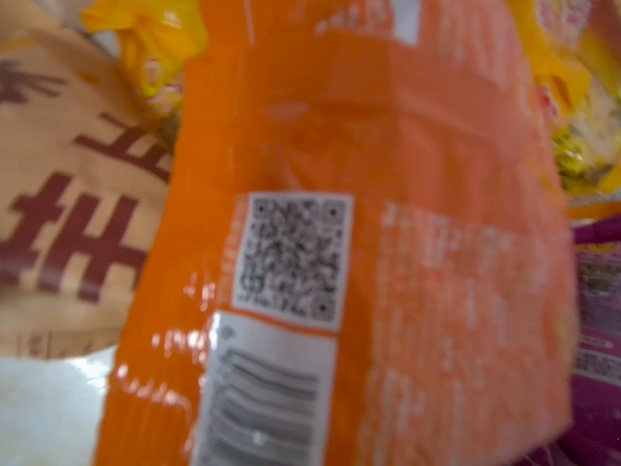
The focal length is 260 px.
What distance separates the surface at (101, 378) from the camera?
Roughly 11.5 centimetres

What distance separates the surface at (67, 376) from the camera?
Roughly 11.0 centimetres

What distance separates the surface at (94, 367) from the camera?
Roughly 11.4 centimetres

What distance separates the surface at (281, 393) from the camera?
Roughly 4.4 centimetres

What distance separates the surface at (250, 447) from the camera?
Roughly 4.3 centimetres

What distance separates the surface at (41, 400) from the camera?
Roughly 10.7 centimetres

